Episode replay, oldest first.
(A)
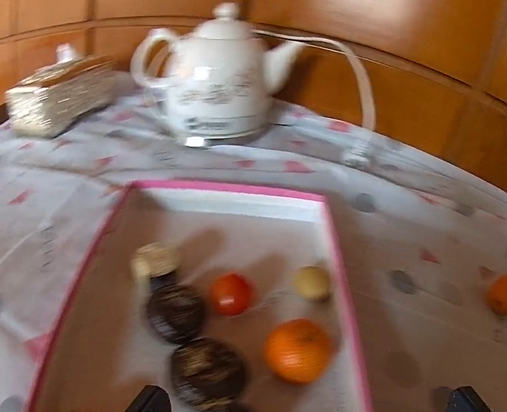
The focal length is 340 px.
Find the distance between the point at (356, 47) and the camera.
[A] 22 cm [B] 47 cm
[B]
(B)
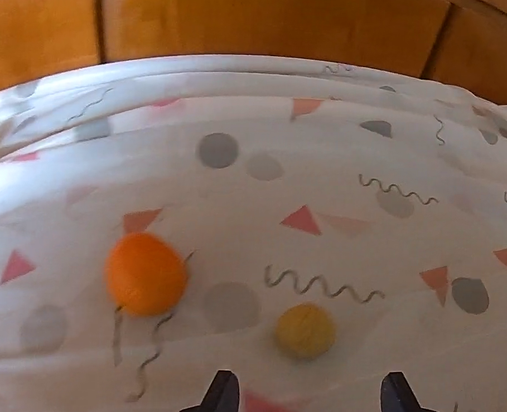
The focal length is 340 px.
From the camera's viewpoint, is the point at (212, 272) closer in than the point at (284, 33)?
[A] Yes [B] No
[A]
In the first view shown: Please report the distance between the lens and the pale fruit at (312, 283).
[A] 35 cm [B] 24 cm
[B]
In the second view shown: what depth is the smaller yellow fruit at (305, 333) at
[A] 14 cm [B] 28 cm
[A]
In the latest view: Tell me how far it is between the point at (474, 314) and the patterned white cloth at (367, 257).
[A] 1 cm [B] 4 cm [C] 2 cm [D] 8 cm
[D]
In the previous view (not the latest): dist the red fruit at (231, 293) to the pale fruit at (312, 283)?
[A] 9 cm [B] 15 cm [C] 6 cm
[C]
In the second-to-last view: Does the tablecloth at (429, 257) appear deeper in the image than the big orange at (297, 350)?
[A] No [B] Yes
[B]
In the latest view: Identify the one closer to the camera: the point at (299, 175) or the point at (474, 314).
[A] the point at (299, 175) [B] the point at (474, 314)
[B]
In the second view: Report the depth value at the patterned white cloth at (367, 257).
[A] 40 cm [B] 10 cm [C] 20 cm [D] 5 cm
[C]
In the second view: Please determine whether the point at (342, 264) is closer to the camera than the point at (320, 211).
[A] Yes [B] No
[A]
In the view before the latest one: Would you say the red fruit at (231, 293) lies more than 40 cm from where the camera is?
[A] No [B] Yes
[A]
